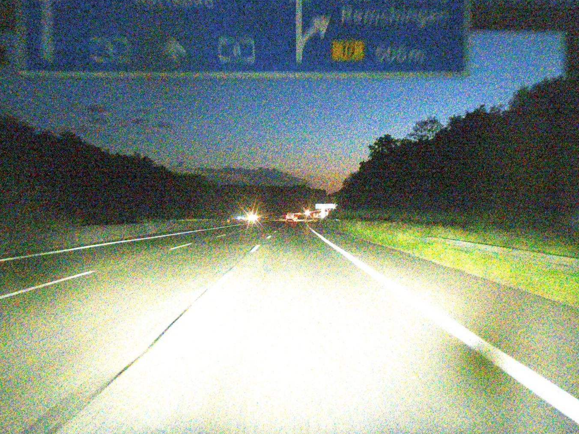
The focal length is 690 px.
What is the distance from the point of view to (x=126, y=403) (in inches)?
219

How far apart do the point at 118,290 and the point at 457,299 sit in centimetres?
656

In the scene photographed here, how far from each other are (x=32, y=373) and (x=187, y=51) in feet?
50.6

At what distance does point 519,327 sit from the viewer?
9.80 metres

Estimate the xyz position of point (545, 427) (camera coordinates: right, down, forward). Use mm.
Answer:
(1911, 1494, 5123)

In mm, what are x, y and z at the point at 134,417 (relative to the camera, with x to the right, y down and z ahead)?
(-1155, 1427, 5207)

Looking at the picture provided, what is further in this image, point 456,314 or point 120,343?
point 456,314

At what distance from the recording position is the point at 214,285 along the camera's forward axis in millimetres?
14928

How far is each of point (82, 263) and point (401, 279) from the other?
9453 millimetres

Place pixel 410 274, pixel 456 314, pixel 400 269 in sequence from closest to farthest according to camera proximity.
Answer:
pixel 456 314 → pixel 410 274 → pixel 400 269

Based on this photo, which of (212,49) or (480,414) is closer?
(480,414)

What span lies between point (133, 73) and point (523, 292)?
12782 mm

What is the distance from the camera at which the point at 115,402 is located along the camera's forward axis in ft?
18.4

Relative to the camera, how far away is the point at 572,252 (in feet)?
47.6

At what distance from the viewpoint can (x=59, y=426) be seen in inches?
196

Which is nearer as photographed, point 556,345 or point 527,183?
point 556,345

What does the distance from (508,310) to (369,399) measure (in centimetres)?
660

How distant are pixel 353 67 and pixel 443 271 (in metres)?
6.41

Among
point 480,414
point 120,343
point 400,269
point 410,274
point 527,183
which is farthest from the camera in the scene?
point 527,183

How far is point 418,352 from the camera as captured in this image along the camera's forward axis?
7.87 meters

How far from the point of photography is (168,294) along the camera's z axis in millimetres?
13203

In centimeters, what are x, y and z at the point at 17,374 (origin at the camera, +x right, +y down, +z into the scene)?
(-254, 141, 654)

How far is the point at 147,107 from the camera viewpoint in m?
21.1
